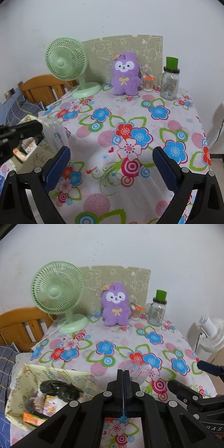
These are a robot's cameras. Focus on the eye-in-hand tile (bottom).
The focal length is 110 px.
the flowered table located at <120, 345> / the small toothpick holder located at <137, 312> distance: 23.4 cm
the purple plush toy located at <116, 306> z-depth: 48.7 cm
3D distance between the purple plush toy located at <116, 306> and the spot at <197, 377>: 45.5 cm
real distance the green lid located at <161, 295> to the green desk fan located at <57, 292>: 44.0 cm
the spot at <149, 306> to the white floor fan located at <209, 334> straight line: 51.3 cm
